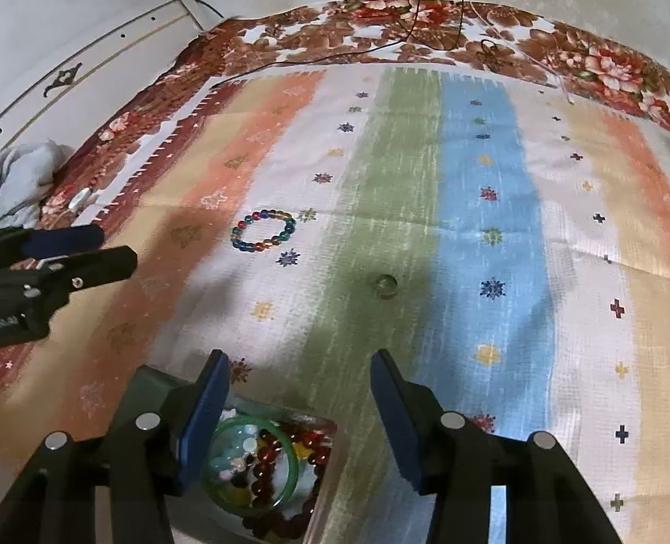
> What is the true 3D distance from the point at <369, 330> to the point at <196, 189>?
Around 30.1 centimeters, point to point.
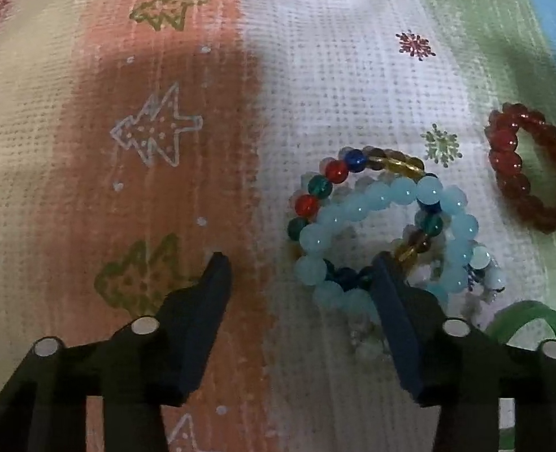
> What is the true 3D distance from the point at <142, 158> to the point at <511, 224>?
Around 17.2 centimeters, point to point.
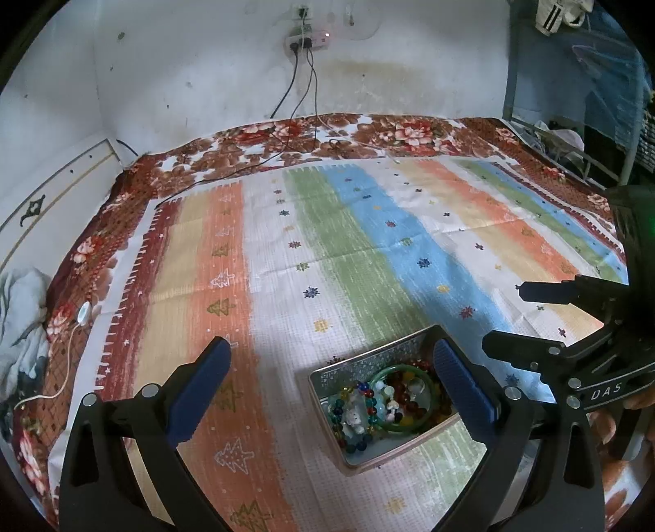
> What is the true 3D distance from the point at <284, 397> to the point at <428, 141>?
Around 104.5 centimeters, point to point.
